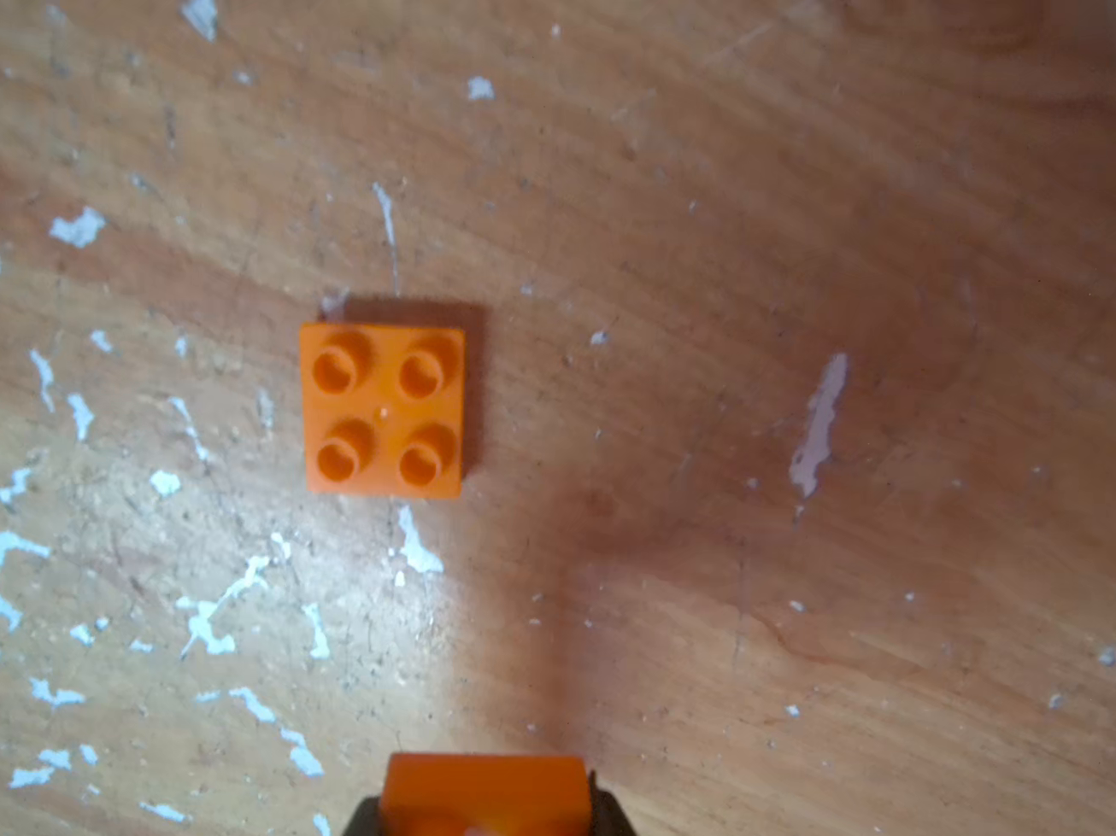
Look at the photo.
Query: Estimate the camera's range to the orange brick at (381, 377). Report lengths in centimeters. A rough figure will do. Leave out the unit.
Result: 11
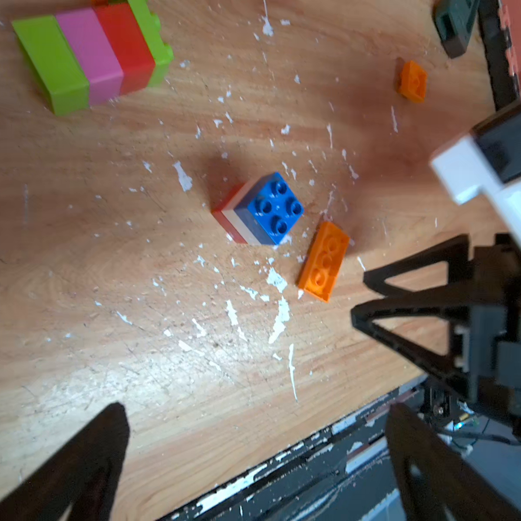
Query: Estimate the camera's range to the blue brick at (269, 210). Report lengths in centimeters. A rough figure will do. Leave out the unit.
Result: 18
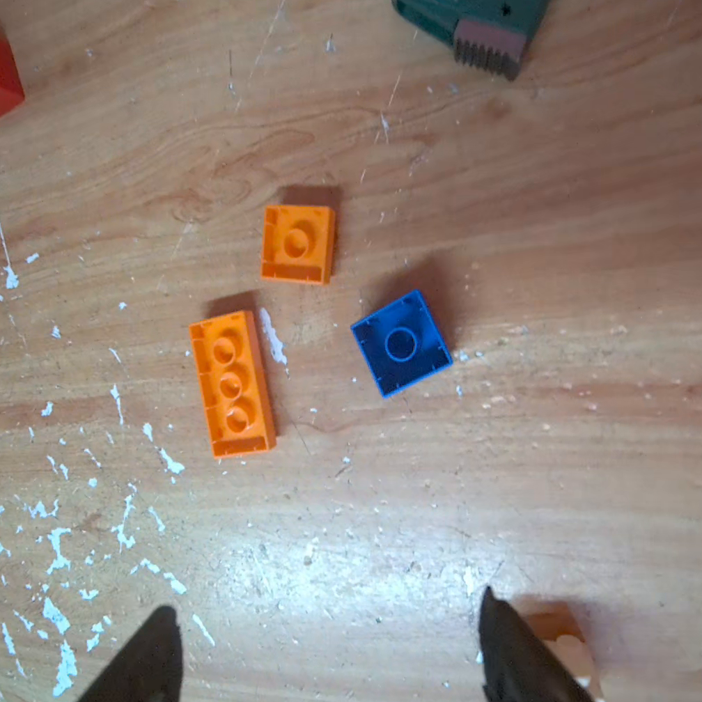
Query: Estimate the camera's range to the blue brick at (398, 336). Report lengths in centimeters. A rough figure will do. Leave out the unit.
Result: 20
